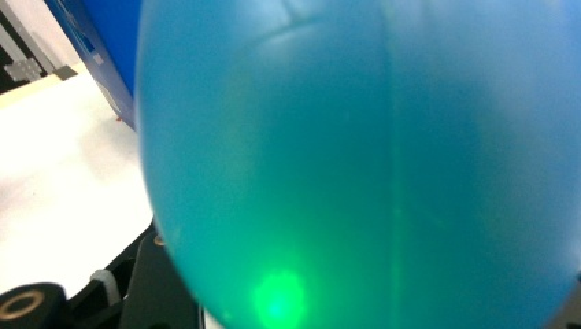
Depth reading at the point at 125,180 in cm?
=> 23.2
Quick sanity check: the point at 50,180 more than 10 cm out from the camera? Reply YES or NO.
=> YES
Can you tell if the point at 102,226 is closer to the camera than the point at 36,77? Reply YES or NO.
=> YES
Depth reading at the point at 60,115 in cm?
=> 30.1
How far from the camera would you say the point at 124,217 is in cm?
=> 20.8
